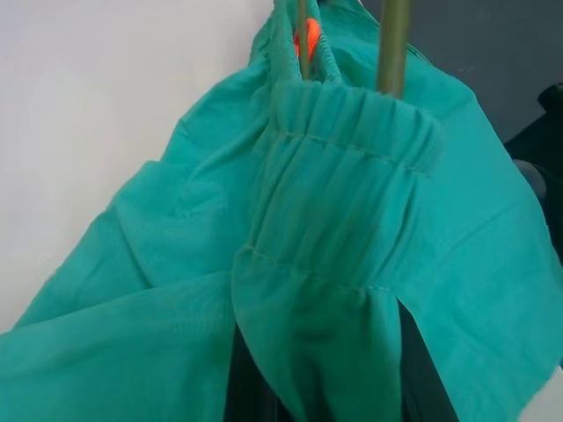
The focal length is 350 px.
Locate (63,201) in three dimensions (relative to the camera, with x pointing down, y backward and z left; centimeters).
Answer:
(-0.7, -21.0, 13.2)

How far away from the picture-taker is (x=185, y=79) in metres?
0.27

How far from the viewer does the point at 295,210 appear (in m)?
0.07

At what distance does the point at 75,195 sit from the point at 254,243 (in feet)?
0.62

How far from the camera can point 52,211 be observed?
8.12 inches

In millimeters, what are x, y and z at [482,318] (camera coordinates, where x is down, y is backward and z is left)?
(41, -136, -79)

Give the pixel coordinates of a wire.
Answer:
[393, 45]

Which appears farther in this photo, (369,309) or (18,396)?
(18,396)

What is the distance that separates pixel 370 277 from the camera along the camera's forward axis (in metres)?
0.06

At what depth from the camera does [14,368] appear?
13.6 cm

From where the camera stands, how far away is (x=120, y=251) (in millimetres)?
143

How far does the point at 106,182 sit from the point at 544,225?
239mm

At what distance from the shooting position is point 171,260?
134 millimetres

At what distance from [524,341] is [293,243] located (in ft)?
0.40

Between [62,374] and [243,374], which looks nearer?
[243,374]

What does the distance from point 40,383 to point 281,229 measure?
130 mm

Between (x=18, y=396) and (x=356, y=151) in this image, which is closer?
(x=356, y=151)

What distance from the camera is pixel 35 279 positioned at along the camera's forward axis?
7.14 inches
